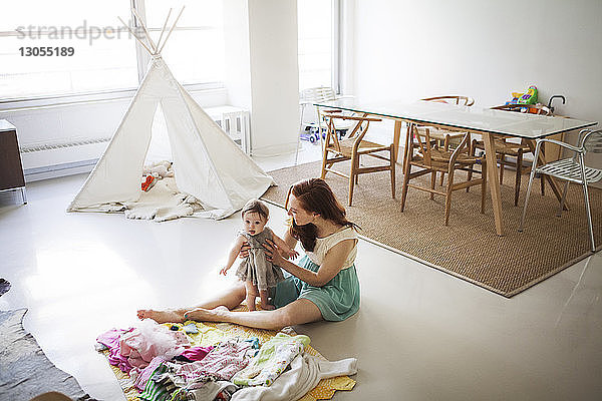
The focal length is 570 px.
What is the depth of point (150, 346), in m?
2.375
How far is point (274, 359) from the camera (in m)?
2.281
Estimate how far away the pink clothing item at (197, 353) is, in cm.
235.8
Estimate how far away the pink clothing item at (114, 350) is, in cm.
244.9
